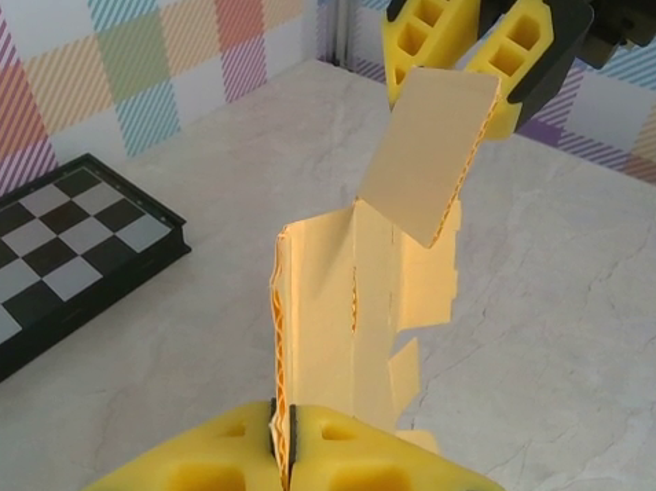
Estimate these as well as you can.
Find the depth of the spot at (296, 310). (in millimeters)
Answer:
111 millimeters
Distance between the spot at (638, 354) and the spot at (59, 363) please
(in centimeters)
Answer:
50.4 centimeters
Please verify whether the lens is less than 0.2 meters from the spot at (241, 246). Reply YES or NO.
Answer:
NO
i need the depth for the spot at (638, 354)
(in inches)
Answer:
19.4 inches
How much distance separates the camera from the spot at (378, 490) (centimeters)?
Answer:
7.1 centimeters
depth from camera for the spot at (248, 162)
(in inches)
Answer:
26.5 inches
